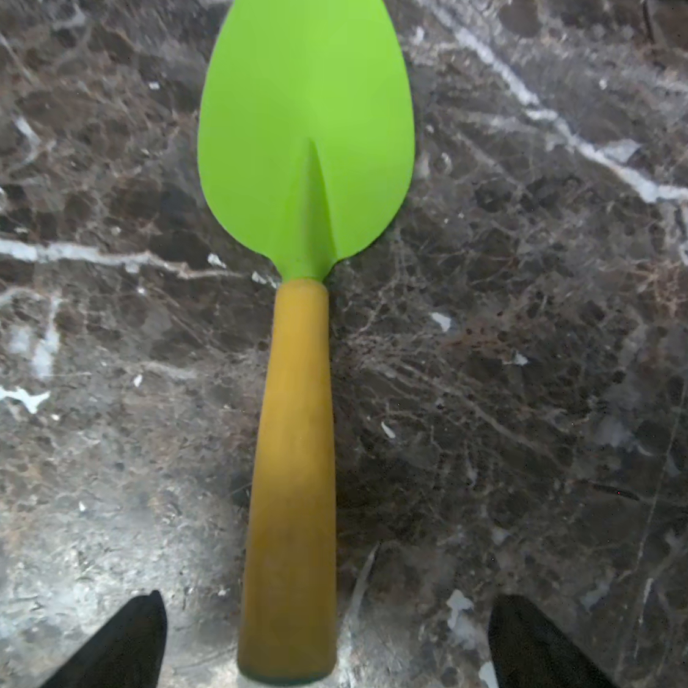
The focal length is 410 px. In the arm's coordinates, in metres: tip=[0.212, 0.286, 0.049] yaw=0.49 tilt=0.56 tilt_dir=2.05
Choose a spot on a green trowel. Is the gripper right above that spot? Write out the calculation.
Green trowel: at (305, 140)
Spot straight below the gripper: (325, 597)
Gap right in the image ≈ -0.007 m
Gap up in the image ≈ 0.127 m
Image right, in the arm's axes = (cos(yaw), sin(yaw)) = (cos(0.49), sin(0.49)) = (0.882, 0.471)
Image up, in the arm's axes = (-sin(yaw), cos(yaw)) = (-0.471, 0.882)
Move = gap right × image right + gap up × image up = -0.007 × (0.882, 0.471) + 0.127 × (-0.471, 0.882) = (-0.066, 0.109) m
New position = tip + move = (0.212, 0.286) + (-0.066, 0.109) = (0.146, 0.395) m
Distance to move = √((-0.066)² + 0.109²) = 0.127 m
Lined up (within 0.02 m)? 0.127 ≥ 0.02, so no
